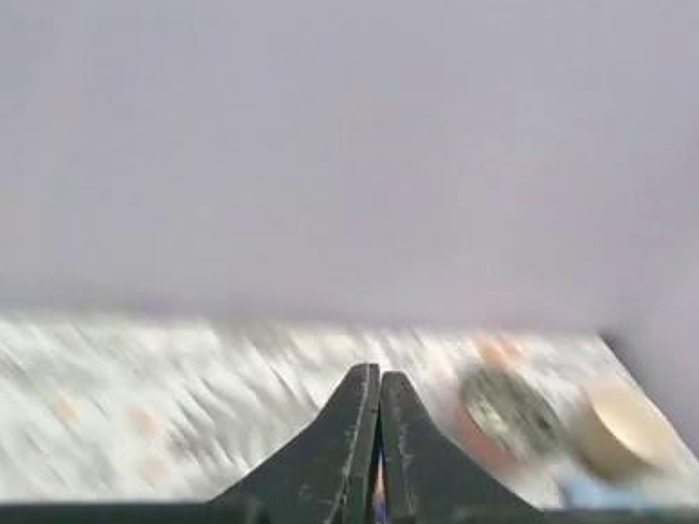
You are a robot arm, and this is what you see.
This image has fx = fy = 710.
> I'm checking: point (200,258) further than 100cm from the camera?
no
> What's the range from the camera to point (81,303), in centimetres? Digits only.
58.9
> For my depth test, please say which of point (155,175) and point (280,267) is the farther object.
point (280,267)
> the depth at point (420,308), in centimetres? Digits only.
81.6
